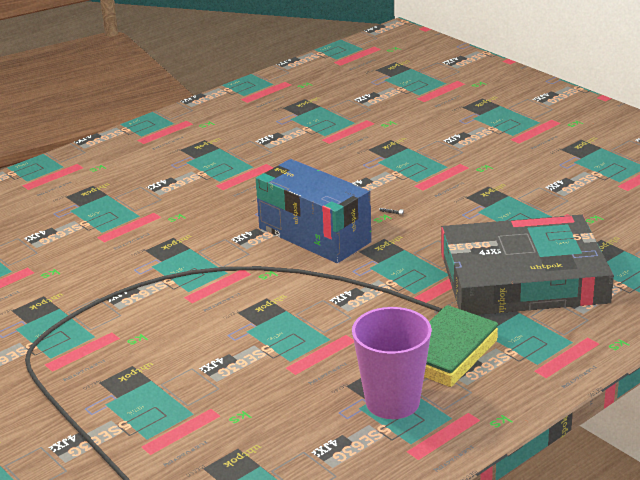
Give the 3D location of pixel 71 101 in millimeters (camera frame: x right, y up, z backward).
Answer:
(-465, 259, -2478)

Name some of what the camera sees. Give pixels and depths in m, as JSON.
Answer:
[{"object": "cup", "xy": [396, 370], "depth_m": 1.328}]

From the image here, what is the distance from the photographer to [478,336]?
56.99 inches

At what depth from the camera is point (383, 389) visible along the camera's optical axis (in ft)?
4.420

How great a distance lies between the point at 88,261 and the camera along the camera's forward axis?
165.8 cm

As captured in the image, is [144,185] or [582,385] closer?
[582,385]

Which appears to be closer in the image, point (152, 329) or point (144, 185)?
point (152, 329)

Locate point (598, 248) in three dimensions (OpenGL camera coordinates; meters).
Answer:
(0.328, -0.010, -1.561)

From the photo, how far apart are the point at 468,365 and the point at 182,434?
317 mm

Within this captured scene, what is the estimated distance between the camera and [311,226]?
5.357 feet

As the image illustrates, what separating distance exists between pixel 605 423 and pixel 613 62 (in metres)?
0.663

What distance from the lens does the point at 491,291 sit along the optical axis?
1.509 meters

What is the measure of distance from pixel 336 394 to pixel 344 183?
33.2 cm

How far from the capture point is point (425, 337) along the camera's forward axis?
1359 millimetres

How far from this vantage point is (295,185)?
1.647 metres

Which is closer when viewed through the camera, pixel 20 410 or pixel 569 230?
pixel 20 410

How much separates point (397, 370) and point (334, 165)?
57.1 centimetres

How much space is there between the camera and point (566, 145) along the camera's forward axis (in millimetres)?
1868
